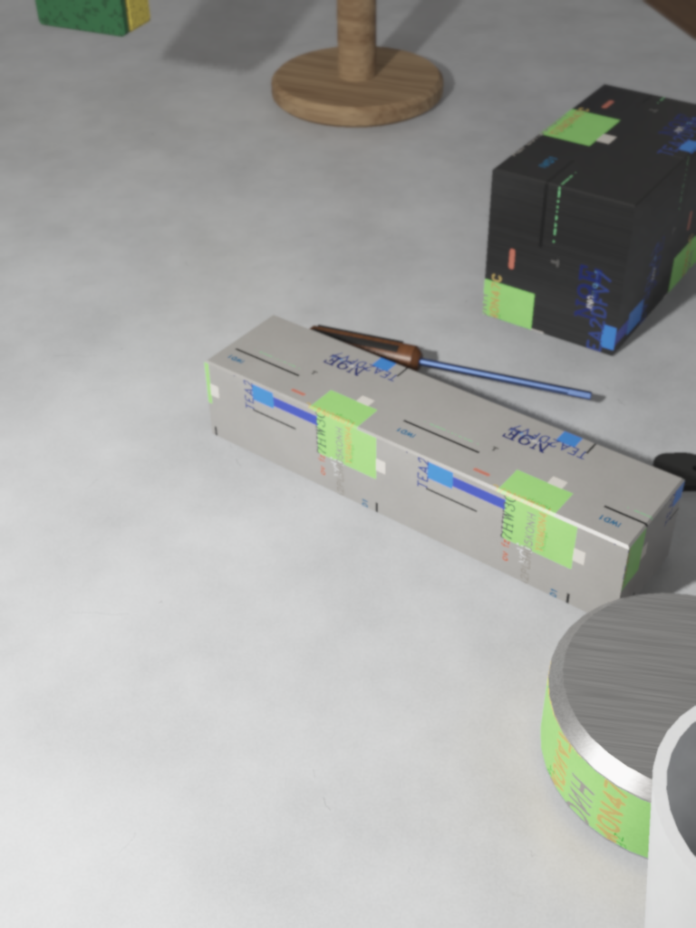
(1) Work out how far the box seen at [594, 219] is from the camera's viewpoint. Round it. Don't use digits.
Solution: fifty-one centimetres
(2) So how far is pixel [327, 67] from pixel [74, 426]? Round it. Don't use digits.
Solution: forty centimetres
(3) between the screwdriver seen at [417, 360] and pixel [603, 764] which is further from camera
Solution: the screwdriver seen at [417, 360]
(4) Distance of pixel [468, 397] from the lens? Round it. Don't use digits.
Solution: forty-six centimetres
